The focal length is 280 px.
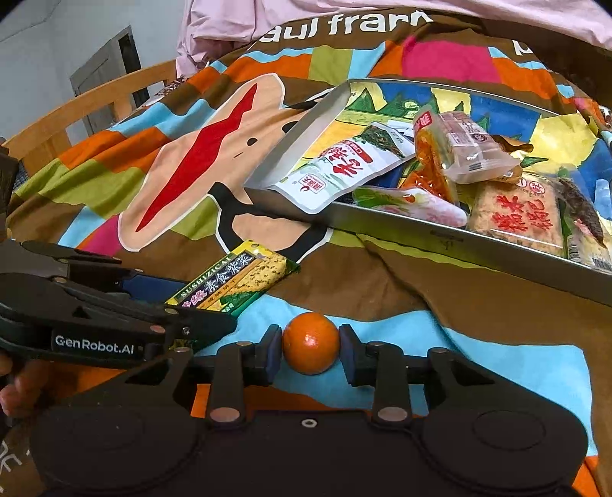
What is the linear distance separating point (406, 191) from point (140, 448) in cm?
17.7

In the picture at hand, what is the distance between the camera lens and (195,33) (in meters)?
0.529

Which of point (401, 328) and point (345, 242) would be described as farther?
point (345, 242)

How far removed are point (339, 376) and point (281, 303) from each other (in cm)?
6.3

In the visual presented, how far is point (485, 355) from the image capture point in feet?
0.389

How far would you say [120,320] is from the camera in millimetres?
93

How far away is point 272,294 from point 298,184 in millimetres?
90

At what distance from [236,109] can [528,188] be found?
0.386 m

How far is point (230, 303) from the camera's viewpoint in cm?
17.6

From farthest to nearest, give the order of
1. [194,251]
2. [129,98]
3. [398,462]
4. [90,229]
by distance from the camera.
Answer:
1. [129,98]
2. [90,229]
3. [194,251]
4. [398,462]

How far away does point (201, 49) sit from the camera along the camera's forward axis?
0.578 metres

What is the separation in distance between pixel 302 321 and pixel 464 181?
15.3cm

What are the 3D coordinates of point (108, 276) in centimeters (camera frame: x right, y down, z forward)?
(-13.6, 0.9, 16.0)

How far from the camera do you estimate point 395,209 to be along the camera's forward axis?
188 millimetres

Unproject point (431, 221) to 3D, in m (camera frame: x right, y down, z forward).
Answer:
(0.081, -0.028, 0.176)

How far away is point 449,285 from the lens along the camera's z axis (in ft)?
0.532

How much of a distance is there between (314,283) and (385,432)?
14.2 cm

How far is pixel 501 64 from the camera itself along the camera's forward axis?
271 mm

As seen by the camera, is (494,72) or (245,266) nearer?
(245,266)

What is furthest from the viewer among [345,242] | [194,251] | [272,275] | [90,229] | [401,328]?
[90,229]

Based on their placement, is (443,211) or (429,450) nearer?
(429,450)

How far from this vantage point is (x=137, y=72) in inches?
19.94

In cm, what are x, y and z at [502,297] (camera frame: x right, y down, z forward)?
(11.9, 2.1, 14.7)
